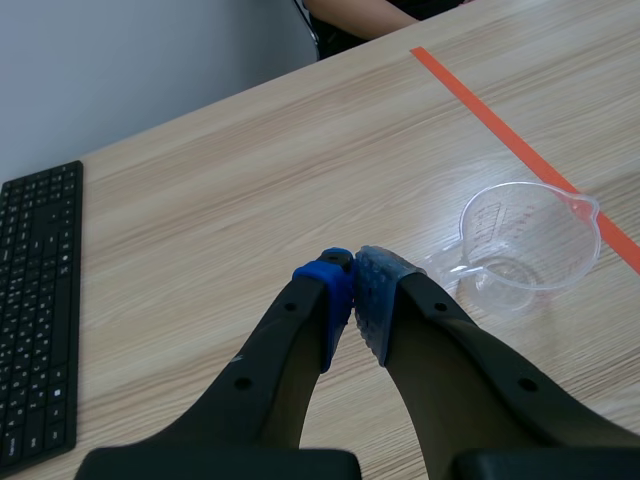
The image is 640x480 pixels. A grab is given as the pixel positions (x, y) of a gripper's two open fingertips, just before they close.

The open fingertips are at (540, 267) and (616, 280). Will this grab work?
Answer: Yes

